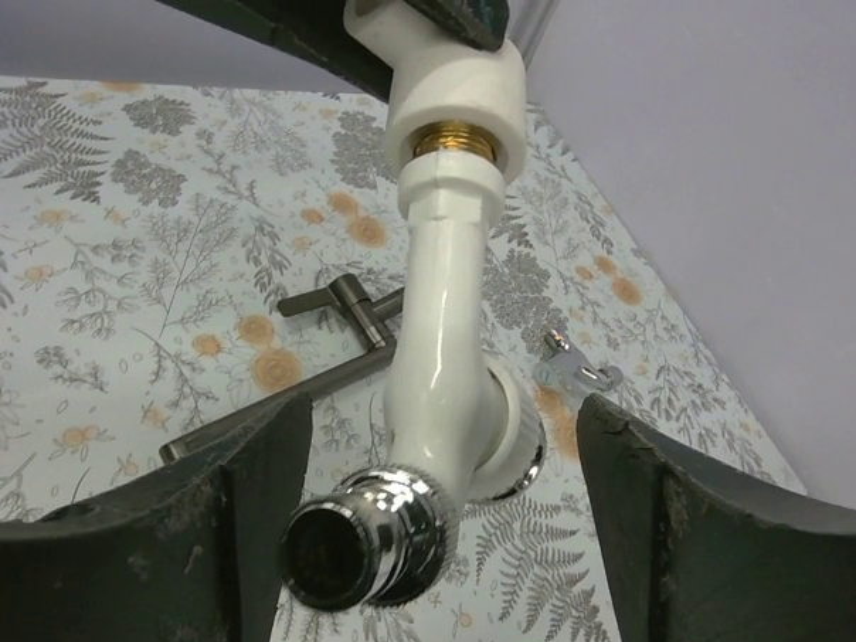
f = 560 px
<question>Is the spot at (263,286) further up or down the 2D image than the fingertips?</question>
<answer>up</answer>
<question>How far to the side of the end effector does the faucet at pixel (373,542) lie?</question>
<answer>left by 1.0 centimetres</answer>
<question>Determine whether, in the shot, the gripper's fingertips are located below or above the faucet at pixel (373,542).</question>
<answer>above</answer>
